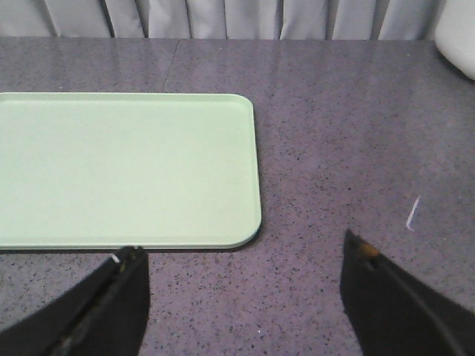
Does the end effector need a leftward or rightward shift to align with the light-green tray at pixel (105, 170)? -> left
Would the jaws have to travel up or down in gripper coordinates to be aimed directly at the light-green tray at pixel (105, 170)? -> down
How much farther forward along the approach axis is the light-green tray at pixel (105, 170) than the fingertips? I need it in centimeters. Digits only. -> 28.1
